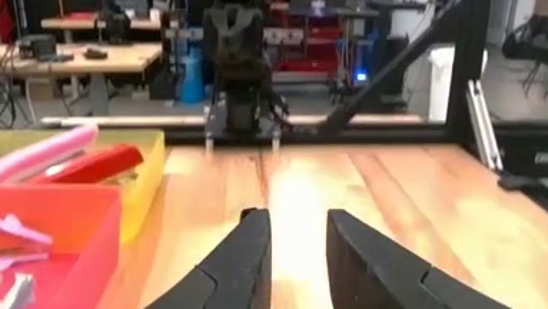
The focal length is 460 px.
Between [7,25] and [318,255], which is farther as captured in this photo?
[7,25]

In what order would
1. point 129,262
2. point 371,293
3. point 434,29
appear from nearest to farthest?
point 371,293 < point 129,262 < point 434,29

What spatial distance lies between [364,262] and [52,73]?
2147 mm

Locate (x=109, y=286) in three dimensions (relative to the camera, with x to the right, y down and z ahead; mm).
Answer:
(-144, 116, 400)

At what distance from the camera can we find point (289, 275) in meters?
0.422

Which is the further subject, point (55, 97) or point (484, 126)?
point (55, 97)

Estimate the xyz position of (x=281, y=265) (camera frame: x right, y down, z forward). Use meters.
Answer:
(0.006, 0.104, 0.437)

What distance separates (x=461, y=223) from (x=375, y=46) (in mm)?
4002

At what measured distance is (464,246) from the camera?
477 mm

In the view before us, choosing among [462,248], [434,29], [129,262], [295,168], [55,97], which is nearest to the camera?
[129,262]

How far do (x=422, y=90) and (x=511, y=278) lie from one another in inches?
175.97

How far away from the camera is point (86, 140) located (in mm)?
565

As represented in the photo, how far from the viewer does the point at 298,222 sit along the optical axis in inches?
20.43

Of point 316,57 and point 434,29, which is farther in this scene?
point 316,57

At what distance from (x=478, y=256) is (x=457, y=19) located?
16.35 inches

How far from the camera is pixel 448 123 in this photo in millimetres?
790

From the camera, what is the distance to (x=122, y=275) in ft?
1.364

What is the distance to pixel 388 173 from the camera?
65.9 cm

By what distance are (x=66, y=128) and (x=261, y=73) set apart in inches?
14.71

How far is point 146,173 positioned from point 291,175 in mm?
215

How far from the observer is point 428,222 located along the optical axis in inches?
20.70

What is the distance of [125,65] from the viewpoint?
6.475 ft

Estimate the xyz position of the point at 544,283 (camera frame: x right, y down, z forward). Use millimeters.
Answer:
(241, 116, 419)
